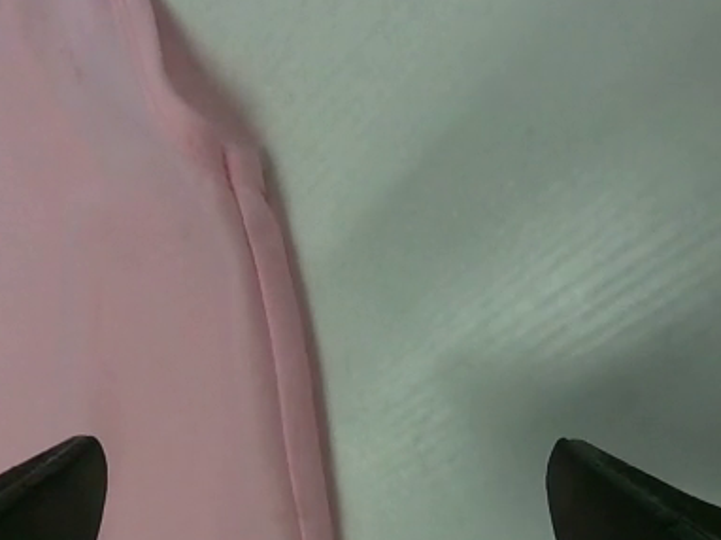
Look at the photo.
- what is distance of the pink cloth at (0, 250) to the camera
Answer in m. Answer in JSON.
- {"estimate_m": 0.305}
- Please report the left/right offset of the pink cloth from the gripper. Answer in m. Answer in JSON. Positive means right.
- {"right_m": -0.131}
